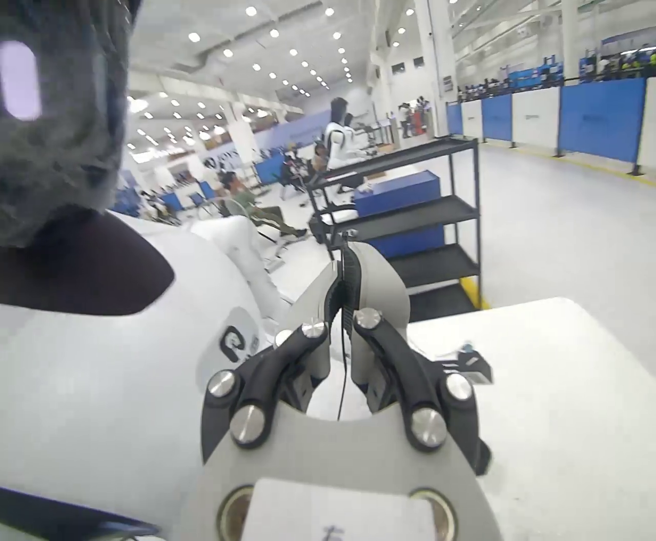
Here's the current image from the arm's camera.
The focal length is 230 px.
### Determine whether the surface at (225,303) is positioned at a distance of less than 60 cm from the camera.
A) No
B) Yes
B

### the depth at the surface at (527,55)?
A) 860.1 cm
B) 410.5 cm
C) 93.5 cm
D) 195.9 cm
B

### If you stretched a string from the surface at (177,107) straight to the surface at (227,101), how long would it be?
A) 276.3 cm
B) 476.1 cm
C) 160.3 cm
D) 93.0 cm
D

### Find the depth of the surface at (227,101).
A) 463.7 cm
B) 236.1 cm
A

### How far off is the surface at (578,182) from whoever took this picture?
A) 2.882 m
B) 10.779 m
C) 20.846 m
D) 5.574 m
A

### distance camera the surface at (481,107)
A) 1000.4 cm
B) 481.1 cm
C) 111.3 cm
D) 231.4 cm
B

